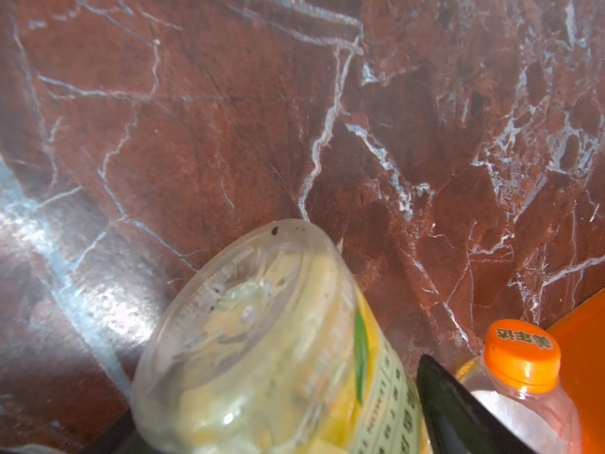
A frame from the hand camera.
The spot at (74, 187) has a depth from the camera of 83 millimeters.
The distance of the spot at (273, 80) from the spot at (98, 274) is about 91 millimeters.
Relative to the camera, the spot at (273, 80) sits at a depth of 93 millimeters.
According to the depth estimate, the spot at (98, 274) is 92 millimeters from the camera.
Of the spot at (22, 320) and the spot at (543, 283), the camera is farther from the spot at (543, 283).
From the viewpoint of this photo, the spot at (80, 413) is 104 millimeters away.
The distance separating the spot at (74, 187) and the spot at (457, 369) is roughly 227 millimeters.
